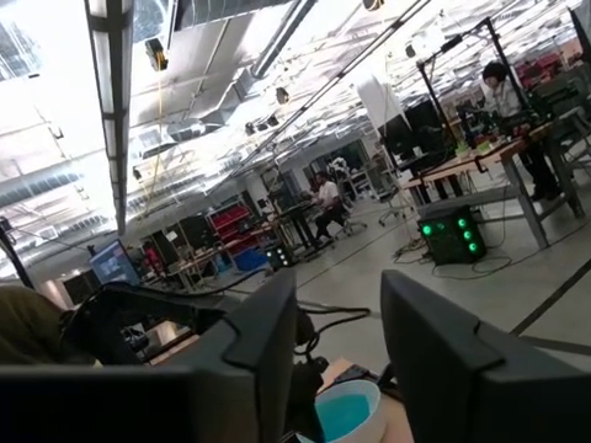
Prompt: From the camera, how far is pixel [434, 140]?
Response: 378 cm

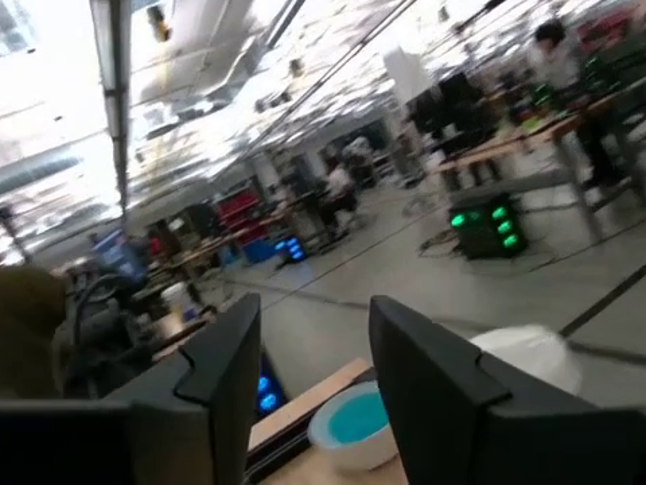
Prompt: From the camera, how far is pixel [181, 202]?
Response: 506 cm

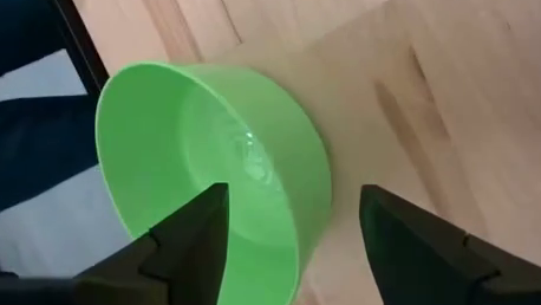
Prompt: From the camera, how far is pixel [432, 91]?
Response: 12 cm

